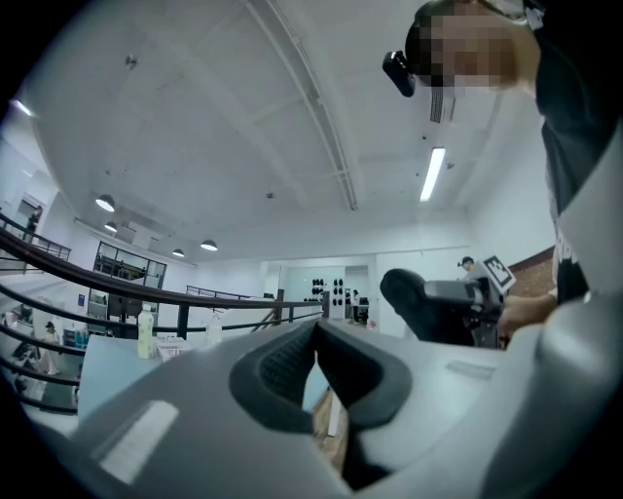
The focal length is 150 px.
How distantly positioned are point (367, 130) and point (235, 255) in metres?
5.443

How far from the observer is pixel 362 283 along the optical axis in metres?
5.975

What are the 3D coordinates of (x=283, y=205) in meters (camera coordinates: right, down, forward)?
(-0.990, -1.360, 4.263)

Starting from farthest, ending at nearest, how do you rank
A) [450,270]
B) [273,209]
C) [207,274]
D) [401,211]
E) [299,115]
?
[207,274] → [273,209] → [401,211] → [450,270] → [299,115]

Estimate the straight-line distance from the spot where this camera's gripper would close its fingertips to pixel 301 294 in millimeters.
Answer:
6254

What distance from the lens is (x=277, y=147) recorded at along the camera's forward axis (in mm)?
2460

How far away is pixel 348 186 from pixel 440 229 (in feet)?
8.594

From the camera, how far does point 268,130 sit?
2.098 m

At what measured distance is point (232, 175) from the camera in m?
3.077

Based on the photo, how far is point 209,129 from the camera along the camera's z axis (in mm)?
1880

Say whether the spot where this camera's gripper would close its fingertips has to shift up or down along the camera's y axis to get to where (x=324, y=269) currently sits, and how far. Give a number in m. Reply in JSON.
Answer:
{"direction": "down", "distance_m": 0.756}

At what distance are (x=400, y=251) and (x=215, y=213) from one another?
5.901 meters

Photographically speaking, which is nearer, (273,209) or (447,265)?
(447,265)

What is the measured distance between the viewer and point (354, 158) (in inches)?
96.25

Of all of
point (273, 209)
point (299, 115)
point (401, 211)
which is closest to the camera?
point (299, 115)

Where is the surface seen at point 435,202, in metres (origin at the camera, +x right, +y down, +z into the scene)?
(3.234, -1.305, 3.245)

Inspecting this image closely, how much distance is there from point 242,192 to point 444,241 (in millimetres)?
5449

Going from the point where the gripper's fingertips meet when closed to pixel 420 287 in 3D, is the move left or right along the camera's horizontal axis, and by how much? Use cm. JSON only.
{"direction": "right", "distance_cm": 13.1}

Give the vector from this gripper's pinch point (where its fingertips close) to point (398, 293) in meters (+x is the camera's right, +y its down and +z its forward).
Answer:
(0.118, 0.014, 0.094)

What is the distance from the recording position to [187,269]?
233.18 inches

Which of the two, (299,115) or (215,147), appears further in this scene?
(215,147)

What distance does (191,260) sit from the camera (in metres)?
5.828

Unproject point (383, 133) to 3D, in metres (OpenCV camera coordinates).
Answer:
(1.126, -1.988, 1.972)

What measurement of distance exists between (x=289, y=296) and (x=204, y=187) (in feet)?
16.706

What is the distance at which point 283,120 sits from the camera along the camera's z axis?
1.937m

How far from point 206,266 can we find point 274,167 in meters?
5.728

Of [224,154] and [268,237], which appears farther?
[268,237]
